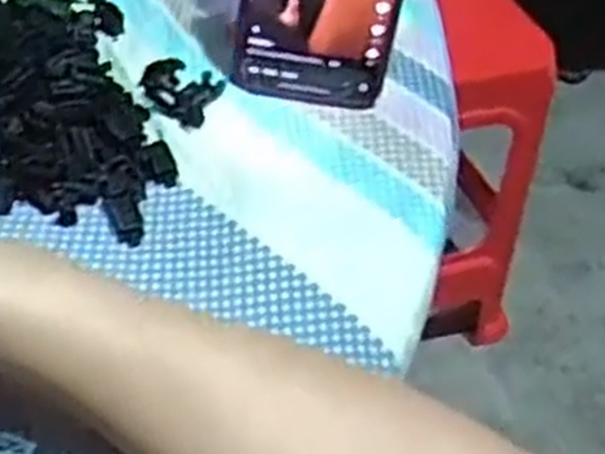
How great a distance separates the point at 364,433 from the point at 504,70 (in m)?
0.983

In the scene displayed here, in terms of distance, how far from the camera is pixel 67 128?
42.6cm

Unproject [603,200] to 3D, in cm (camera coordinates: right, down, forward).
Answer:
(47.1, -4.4, 161.1)

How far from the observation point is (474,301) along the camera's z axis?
1441 mm

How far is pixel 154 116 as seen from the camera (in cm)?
46.3

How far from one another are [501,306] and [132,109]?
3.543ft

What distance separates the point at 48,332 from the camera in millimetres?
304

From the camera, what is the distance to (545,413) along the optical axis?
144.6cm

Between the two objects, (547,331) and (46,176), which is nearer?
(46,176)

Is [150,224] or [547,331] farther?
[547,331]

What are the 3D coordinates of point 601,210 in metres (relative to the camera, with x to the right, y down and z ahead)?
(0.462, -0.029, 1.589)

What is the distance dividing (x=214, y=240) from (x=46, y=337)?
12.4 centimetres

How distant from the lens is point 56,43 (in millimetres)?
454

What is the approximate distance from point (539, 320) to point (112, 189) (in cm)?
115.9

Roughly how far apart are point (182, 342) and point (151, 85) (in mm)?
198

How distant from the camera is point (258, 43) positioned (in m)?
0.480

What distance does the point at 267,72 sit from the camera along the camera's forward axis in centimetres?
48.6

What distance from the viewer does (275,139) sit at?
0.468 metres

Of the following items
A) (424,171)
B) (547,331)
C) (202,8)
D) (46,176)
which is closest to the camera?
(46,176)

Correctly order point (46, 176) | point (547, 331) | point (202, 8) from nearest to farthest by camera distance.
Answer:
point (46, 176) < point (202, 8) < point (547, 331)

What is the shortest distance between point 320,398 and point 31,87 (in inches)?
8.64

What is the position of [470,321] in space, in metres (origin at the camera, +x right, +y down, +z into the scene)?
(0.237, 0.134, 1.449)

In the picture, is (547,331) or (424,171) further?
(547,331)
